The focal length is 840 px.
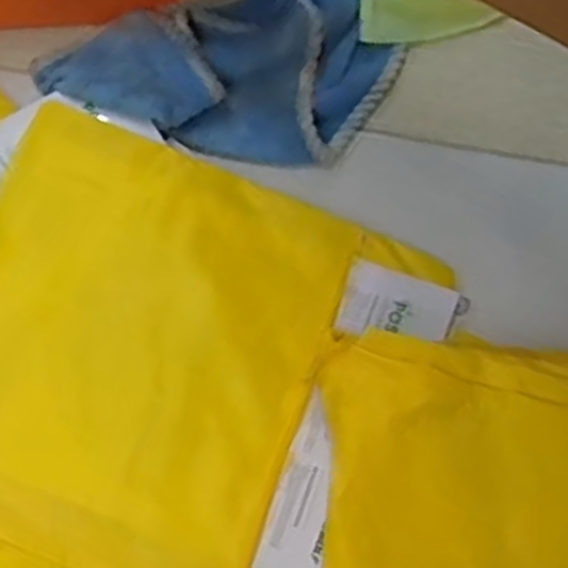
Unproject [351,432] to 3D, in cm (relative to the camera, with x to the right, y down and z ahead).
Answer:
(3.5, 7.8, 44.0)

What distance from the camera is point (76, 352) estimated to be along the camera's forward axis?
0.499 m

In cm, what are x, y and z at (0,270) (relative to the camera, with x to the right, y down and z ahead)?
(-17.6, -0.9, 51.3)

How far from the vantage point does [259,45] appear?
0.579 metres

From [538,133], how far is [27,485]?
41.8 cm

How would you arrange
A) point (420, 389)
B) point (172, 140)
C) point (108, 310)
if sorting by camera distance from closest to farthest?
point (420, 389)
point (108, 310)
point (172, 140)

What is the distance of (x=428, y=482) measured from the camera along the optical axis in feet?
1.478

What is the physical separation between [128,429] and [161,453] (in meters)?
0.024

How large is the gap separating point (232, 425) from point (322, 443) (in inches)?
2.16

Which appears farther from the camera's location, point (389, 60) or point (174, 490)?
point (389, 60)

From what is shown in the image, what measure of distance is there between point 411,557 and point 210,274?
205 mm

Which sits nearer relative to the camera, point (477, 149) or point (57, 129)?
point (57, 129)

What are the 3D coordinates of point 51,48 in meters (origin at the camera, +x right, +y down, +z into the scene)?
(-0.159, -0.161, 0.577)

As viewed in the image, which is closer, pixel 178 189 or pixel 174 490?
pixel 174 490

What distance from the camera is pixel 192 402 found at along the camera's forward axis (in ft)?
1.632

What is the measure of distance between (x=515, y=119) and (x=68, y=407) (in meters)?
0.368

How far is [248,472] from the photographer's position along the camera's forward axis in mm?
489

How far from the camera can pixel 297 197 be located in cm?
56.7

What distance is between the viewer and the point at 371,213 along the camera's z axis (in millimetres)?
578

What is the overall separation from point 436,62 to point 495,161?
0.276ft

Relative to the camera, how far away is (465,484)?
46.0 centimetres

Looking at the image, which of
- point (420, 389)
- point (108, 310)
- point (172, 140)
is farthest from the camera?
point (172, 140)

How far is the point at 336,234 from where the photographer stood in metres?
0.547
